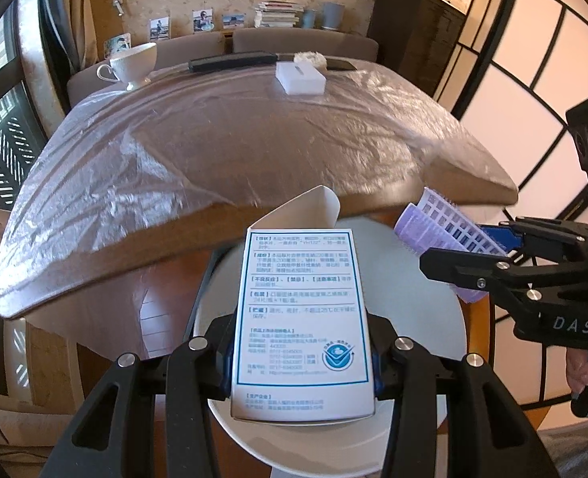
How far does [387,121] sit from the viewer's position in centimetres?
27.3

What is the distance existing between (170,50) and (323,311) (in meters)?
1.38

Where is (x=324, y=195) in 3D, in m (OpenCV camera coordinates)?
(0.019, -0.028, 0.153)

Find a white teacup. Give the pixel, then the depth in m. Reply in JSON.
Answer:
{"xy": [130, 63], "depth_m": 0.244}

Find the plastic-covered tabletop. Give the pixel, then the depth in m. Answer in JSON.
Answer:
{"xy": [236, 137], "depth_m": 0.219}

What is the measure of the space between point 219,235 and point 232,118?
0.494 feet

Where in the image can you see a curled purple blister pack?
(435, 226)

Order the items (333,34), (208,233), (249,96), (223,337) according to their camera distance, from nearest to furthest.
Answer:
(223,337)
(208,233)
(249,96)
(333,34)

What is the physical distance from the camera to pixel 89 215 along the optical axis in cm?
15.5

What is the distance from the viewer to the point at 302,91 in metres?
0.28

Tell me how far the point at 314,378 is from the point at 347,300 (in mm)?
30

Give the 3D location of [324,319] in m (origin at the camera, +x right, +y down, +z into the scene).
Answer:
(0.010, 0.027, 0.080)

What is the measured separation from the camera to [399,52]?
3.665ft

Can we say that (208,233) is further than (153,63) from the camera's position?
No

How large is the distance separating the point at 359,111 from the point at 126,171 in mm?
275

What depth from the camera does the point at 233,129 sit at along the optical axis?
8.91 inches

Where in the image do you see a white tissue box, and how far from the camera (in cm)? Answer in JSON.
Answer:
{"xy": [300, 77], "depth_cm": 27.2}

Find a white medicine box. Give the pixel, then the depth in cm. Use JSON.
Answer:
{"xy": [301, 314], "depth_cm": 8.2}

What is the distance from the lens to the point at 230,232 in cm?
16.5

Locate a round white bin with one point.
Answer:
(419, 305)

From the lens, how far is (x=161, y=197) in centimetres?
17.1

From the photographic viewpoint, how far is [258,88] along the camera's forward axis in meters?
0.29

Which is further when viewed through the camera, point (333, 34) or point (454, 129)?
point (333, 34)
